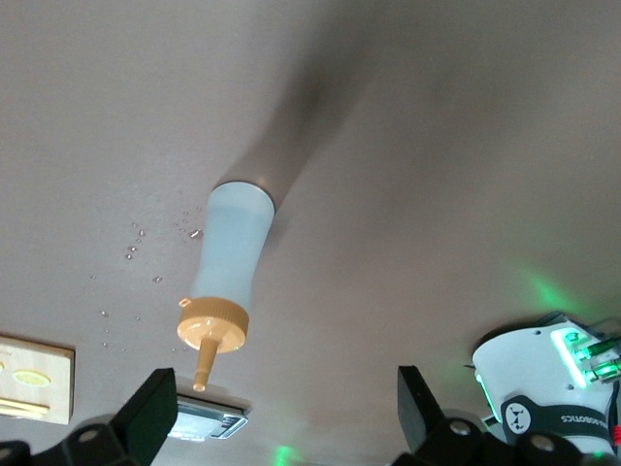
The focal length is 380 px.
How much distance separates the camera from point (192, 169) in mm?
374

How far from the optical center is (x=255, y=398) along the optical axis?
754mm

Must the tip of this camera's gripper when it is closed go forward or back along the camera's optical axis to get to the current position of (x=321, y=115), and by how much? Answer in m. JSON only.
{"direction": "forward", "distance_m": 0.167}

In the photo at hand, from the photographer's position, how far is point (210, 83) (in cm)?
31.3

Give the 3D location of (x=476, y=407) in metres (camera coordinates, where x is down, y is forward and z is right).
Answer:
(0.357, 0.769, 0.339)

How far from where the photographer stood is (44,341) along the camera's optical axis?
1.994ft

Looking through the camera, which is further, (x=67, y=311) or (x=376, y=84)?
(x=67, y=311)

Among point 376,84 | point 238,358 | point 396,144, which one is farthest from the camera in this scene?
point 238,358

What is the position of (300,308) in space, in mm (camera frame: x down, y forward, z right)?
(105, 534, -18)

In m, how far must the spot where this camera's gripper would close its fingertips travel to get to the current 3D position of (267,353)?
0.489

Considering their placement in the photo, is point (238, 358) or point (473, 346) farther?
point (238, 358)

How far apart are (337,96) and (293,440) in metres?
0.872

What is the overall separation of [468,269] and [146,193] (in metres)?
0.389

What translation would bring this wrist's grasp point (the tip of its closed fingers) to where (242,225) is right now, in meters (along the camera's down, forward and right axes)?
(-0.068, 0.194, -0.056)

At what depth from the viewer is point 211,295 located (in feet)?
0.955

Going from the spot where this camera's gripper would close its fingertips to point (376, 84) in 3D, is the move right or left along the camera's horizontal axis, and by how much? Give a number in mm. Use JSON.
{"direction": "right", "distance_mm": 64}

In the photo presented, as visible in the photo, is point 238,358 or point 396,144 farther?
point 238,358

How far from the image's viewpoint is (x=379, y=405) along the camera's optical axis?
76.7 centimetres

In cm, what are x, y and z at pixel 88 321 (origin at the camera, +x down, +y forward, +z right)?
(13.3, 56.9, -34.3)

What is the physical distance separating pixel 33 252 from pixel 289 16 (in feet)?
1.381

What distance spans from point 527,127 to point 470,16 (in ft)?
0.384

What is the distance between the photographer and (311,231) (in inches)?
16.92

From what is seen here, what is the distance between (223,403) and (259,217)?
55.3cm

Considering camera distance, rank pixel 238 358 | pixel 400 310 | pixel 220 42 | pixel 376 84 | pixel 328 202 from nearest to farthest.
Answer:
pixel 220 42 < pixel 376 84 < pixel 328 202 < pixel 400 310 < pixel 238 358

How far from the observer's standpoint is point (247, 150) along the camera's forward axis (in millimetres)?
358

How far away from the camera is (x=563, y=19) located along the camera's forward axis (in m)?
0.275

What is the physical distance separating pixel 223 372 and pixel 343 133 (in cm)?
51.1
